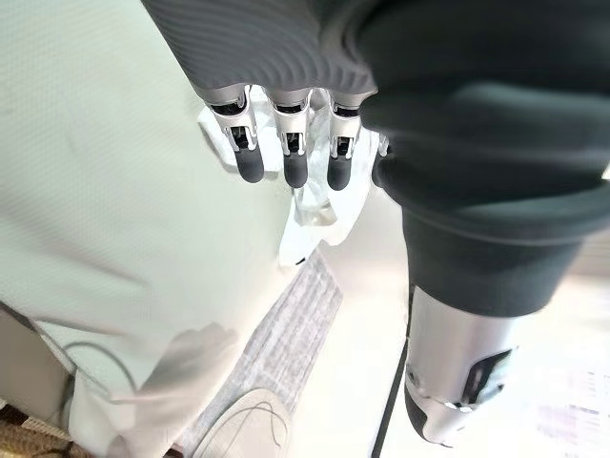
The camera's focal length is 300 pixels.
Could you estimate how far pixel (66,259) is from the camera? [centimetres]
26.1 centimeters

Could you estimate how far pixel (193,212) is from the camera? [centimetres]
29.1 centimeters

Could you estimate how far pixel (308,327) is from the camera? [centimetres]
117.1 centimeters

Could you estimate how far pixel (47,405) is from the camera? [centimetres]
35.9 centimeters

